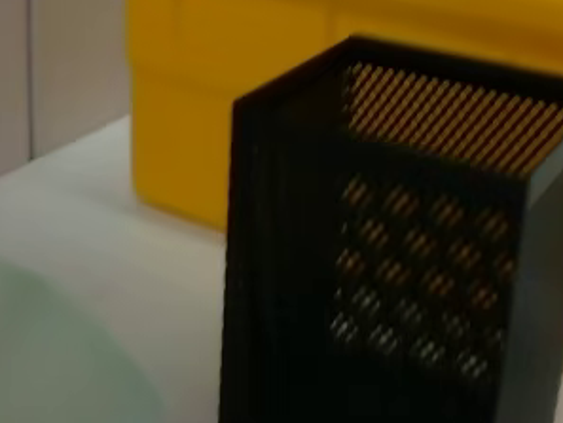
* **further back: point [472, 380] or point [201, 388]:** point [201, 388]
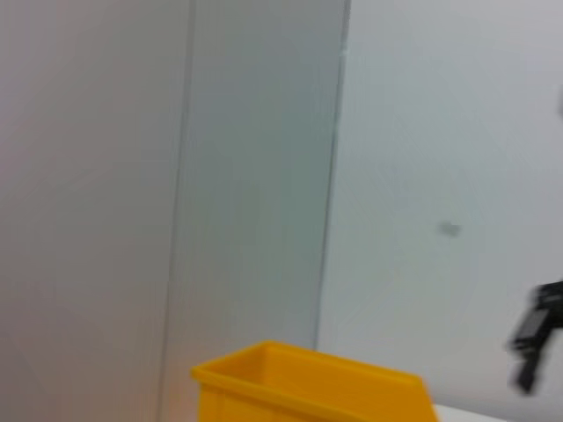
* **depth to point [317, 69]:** 80.8 centimeters
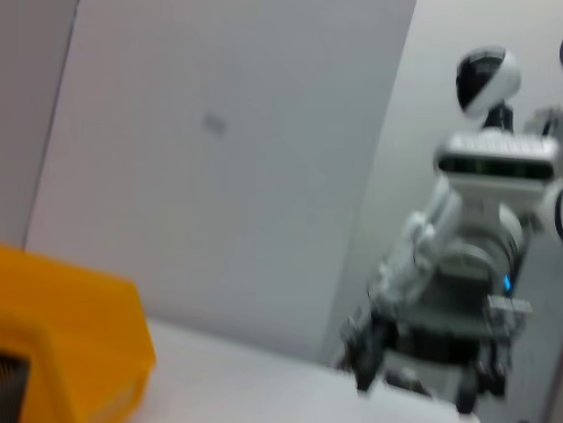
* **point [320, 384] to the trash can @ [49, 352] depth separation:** 36.0 centimeters
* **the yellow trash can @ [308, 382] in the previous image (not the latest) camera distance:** 58.4 centimeters
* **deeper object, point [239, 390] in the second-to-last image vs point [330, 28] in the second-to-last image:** point [330, 28] in the second-to-last image
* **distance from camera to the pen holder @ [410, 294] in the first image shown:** 26.0 centimeters
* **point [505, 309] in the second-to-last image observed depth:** 79.2 centimeters
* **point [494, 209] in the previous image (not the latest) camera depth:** 79.7 centimeters
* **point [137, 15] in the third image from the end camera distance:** 41.4 centimeters
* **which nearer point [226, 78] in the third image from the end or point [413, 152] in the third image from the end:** point [413, 152] in the third image from the end
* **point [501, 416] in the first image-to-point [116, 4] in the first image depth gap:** 24.4 centimeters
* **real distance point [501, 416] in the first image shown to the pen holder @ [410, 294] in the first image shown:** 3.5 centimeters
